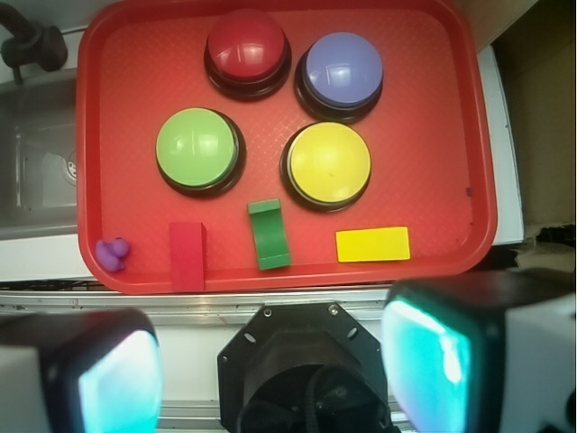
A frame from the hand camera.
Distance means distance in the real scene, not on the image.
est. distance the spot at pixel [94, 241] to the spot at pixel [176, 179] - 10.3 cm
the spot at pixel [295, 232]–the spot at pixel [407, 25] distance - 25.6 cm
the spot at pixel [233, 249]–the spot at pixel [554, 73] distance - 36.9 cm
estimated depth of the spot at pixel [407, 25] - 30.7 cm
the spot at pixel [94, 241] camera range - 27.7 cm
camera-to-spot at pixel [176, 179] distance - 26.3 cm
